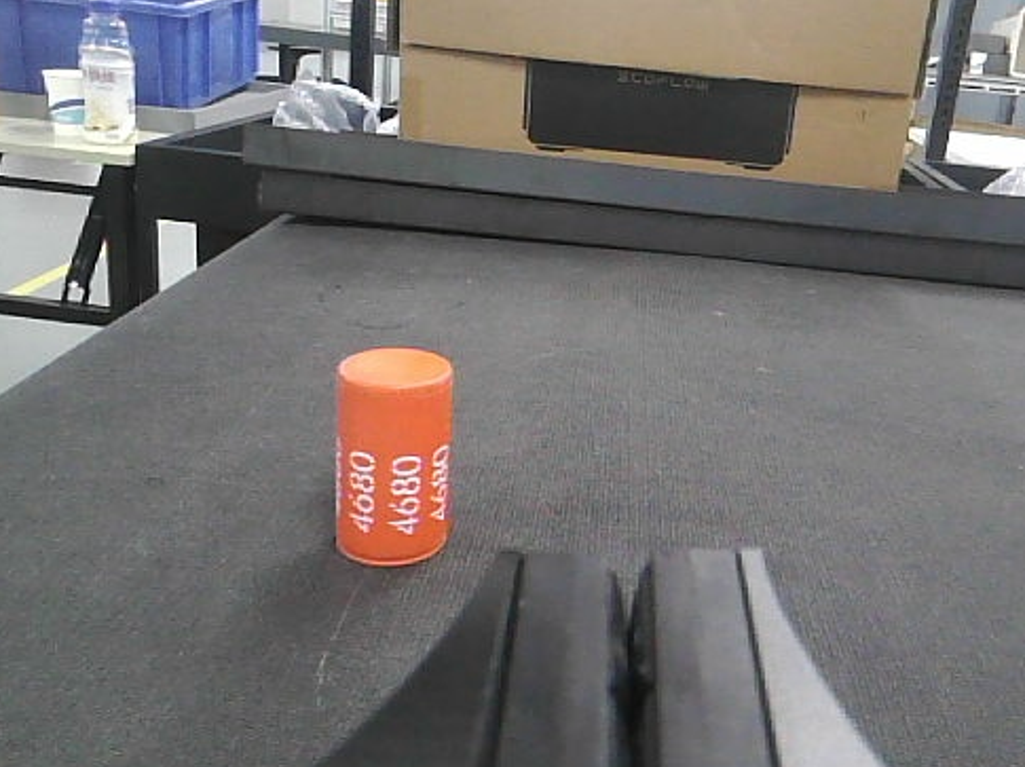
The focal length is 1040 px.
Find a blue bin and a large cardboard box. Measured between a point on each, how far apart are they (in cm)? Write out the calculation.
Blue bin: at (187, 51), depth ≈ 154.5 cm
Large cardboard box: at (666, 39), depth ≈ 91.9 cm
Offset across the image ≈ 68.8 cm
Depth offset = 154.5 − 91.9 = 62.6 cm
Distance = √(offset across the image² + depth offset²) = √(68.8² + 62.6²) = 93.0 cm
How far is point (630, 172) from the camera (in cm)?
93.2
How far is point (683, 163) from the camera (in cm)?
95.9
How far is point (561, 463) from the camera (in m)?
0.531
